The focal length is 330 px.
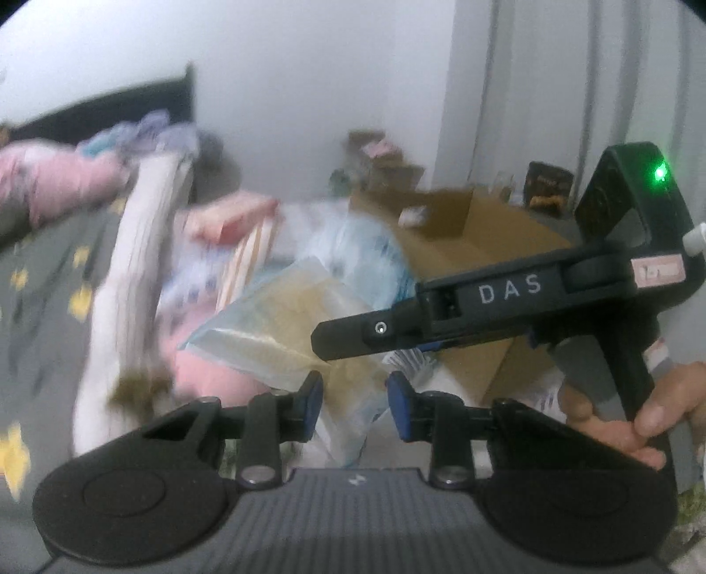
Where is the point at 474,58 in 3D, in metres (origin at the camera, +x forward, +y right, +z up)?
(1.415, 0.672, 1.376)

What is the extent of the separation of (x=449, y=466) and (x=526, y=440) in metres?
0.02

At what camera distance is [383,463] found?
0.28 m

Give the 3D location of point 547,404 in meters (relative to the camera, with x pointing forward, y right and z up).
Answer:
(0.337, 0.232, -0.129)

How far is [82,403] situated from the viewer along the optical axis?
21.2 cm

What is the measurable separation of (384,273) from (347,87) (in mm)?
2034

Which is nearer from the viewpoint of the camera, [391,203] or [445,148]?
[391,203]

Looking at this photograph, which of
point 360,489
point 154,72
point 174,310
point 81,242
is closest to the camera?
point 360,489

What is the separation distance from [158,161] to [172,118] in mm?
721

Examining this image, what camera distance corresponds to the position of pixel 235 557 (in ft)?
0.12

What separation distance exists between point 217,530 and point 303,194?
231.0 centimetres

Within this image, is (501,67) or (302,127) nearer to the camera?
(501,67)

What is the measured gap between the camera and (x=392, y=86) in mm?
1893

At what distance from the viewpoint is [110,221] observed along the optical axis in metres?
0.56

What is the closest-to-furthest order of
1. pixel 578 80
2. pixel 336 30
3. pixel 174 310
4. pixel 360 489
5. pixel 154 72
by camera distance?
pixel 360 489, pixel 174 310, pixel 578 80, pixel 154 72, pixel 336 30

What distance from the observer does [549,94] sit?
1225 mm

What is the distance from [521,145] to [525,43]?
2.084 ft

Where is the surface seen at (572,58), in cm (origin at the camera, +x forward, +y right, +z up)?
(101.0, 106.4, 118.5)

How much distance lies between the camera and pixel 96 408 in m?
0.22

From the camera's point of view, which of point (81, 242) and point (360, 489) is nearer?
point (360, 489)

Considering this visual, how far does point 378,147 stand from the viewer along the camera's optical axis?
6.447ft

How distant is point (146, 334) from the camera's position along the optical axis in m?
0.35

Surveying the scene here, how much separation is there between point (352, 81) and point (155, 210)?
1.80m
